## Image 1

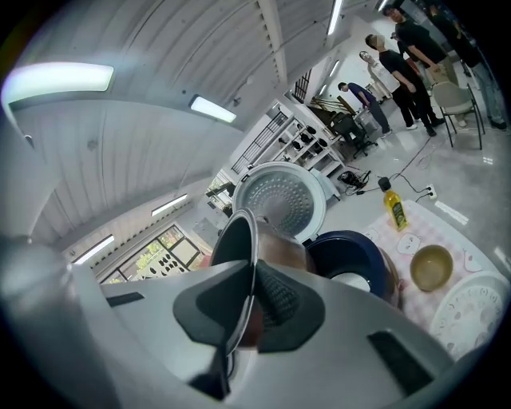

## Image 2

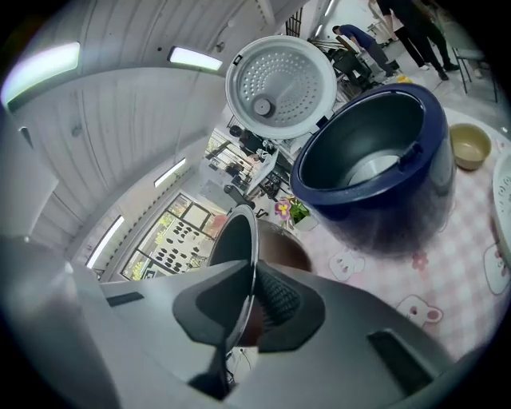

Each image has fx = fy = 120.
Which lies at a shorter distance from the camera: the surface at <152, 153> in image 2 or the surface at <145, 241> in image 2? the surface at <152, 153> in image 2
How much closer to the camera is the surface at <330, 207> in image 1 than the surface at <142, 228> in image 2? 1.0 m
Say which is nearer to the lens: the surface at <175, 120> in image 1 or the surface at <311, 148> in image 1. the surface at <175, 120> in image 1
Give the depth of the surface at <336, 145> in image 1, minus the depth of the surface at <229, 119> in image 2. -1.1 m
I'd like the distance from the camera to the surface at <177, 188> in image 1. roughly 2.9 m
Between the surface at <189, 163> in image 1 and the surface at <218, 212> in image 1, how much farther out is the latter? roughly 2.5 m
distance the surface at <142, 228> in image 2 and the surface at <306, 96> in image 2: roughly 4.6 m
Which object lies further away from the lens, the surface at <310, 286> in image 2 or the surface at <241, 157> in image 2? the surface at <241, 157> in image 2
